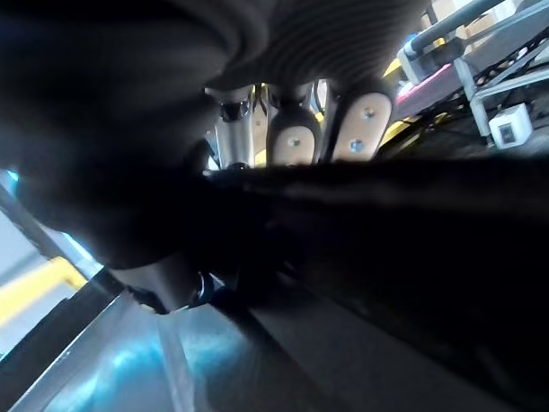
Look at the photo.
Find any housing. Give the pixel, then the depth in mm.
[412, 260], 51 mm
